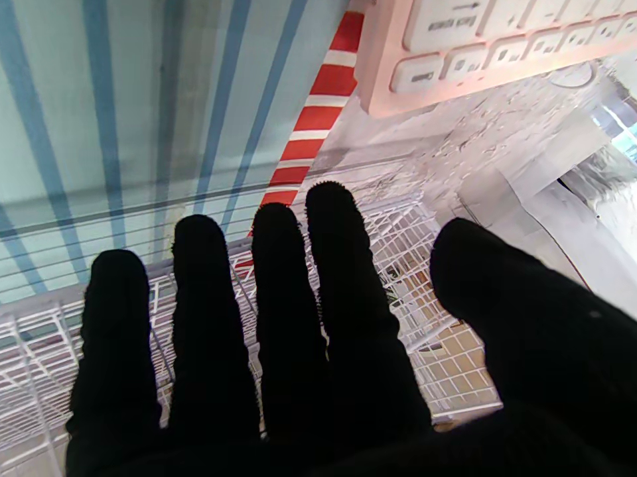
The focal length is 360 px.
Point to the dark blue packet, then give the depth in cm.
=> I can't spot any dark blue packet.
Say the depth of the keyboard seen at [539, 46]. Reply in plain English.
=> That's 13.3 cm.
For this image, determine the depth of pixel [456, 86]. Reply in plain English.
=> Roughly 12.6 cm from the viewpoint.
